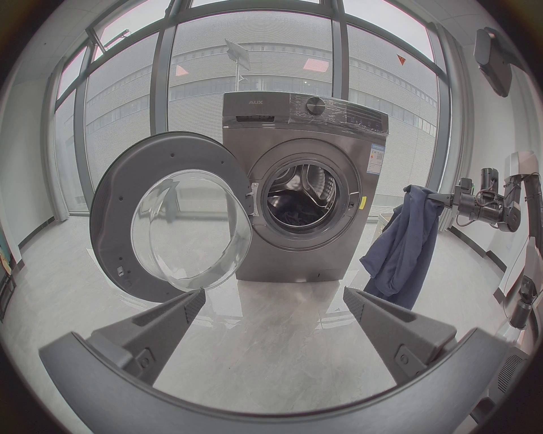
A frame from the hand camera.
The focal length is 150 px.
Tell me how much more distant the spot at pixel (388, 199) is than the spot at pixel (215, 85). 48.5cm
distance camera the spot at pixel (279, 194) 82.9cm
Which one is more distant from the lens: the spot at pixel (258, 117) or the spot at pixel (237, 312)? the spot at pixel (237, 312)
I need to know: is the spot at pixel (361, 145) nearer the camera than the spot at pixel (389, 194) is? yes
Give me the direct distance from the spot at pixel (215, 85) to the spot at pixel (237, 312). 154.8cm
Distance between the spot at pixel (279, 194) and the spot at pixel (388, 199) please 137.8cm
